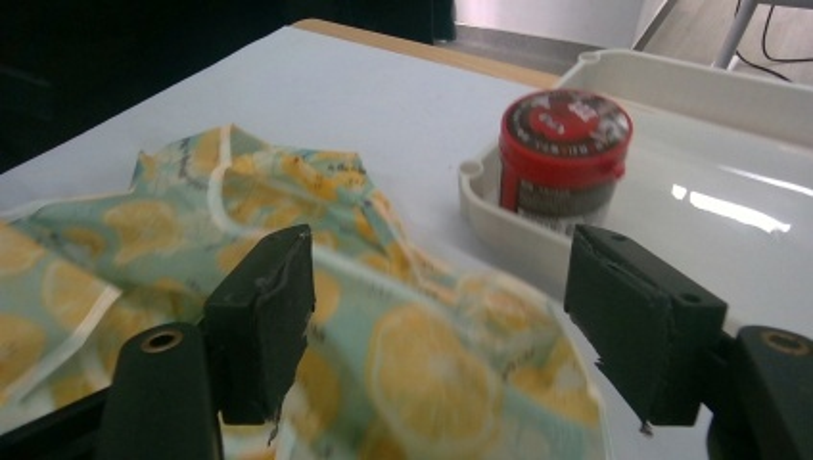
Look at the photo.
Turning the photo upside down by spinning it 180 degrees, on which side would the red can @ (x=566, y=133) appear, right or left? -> left
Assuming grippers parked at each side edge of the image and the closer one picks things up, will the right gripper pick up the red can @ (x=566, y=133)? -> yes
